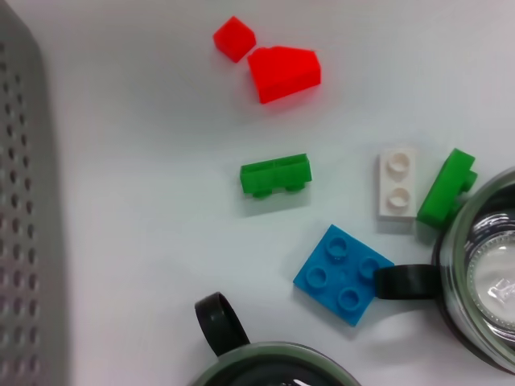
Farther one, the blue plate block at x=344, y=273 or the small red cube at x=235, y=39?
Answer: Probably the small red cube.
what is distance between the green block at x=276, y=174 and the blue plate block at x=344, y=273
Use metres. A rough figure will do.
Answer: Around 0.05 m, point to point.
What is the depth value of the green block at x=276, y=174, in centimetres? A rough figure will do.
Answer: It's about 22 cm away.
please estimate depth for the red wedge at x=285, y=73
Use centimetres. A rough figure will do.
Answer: Close to 23 cm.
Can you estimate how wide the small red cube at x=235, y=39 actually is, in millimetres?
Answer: Around 18 mm, I'd say.
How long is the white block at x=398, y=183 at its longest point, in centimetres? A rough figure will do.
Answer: It's about 3 cm long.
